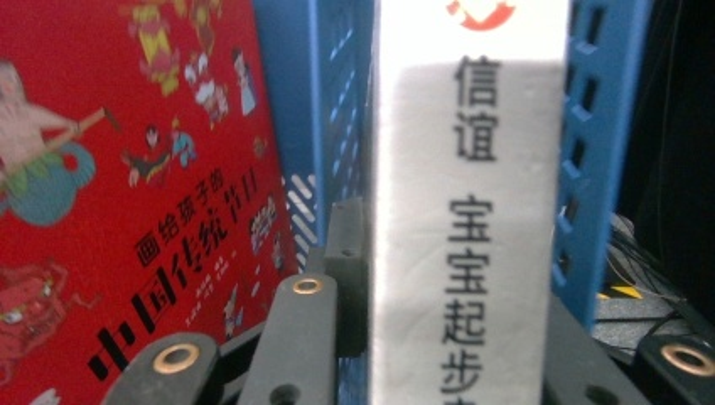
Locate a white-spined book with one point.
x=467, y=210
